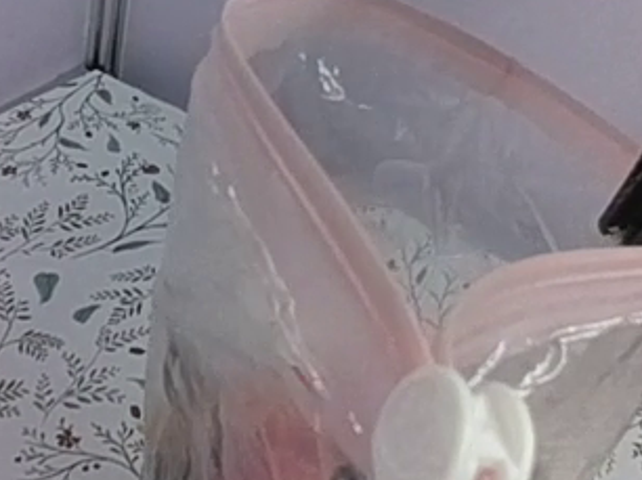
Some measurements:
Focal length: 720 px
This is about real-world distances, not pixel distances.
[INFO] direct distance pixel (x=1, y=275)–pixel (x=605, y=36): 521 millimeters.
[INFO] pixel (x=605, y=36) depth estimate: 560 millimeters.
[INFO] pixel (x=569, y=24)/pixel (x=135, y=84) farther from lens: Pixel (x=135, y=84).
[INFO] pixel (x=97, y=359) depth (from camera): 454 millimeters.
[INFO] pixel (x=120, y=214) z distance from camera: 571 millimeters.
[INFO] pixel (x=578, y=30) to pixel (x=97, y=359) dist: 462 millimeters.
